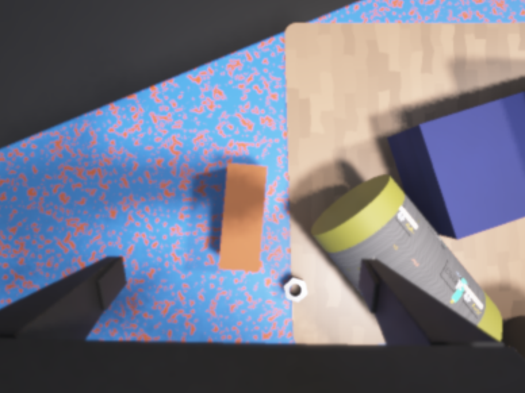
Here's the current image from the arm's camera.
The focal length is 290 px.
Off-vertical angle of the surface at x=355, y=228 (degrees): 67
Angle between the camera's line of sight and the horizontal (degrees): 88
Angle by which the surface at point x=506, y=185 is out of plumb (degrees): 90
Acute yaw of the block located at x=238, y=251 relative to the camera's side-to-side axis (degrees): 85
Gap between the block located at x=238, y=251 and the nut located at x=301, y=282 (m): 0.03
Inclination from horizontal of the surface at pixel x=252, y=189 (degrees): 0
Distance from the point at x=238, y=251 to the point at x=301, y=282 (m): 0.06
